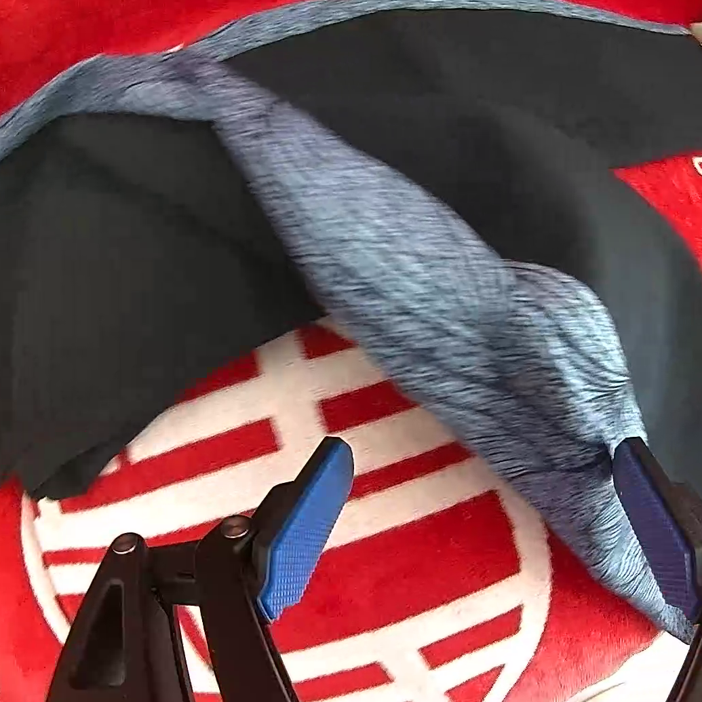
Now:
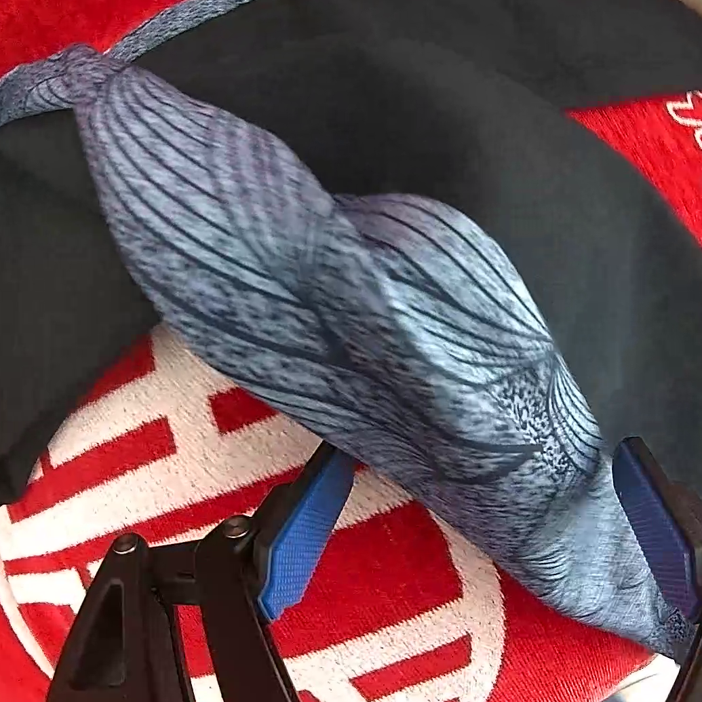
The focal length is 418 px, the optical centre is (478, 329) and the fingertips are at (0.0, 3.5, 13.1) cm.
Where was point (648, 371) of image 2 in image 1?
[668, 397]
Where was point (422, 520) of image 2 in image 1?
[496, 505]
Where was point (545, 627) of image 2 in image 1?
[579, 600]
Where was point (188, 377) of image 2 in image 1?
[300, 382]
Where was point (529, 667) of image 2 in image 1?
[563, 637]
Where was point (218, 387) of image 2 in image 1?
[329, 392]
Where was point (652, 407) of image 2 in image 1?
[672, 421]
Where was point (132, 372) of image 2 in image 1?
[237, 374]
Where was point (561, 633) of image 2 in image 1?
[590, 606]
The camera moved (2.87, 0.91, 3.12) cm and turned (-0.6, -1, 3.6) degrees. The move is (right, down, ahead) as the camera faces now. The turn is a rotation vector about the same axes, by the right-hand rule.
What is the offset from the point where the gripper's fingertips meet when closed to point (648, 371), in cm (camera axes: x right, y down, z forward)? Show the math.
In image 1: (668, 397)
Lens distortion: too large to triangulate
Depth: about 14.1 cm
Right of the camera: about 6.1 cm
Down from the camera: about 1.5 cm
Offset = (right, down, depth) - fingertips = (6.1, 1.5, 14.1) - (0.0, 3.5, 13.1) = (6.1, -2.0, 1.0) cm
Between the fingers? no
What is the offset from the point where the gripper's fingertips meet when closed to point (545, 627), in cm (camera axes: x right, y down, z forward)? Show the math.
In image 1: (579, 600)
Lens distortion: too large to triangulate
Depth: about 12.9 cm
Right of the camera: about 2.6 cm
Down from the camera: about 11.5 cm
Offset = (right, down, depth) - fingertips = (2.6, 11.5, 12.9) - (0.0, 3.5, 13.1) = (2.6, 8.0, -0.2) cm
Between the fingers? no
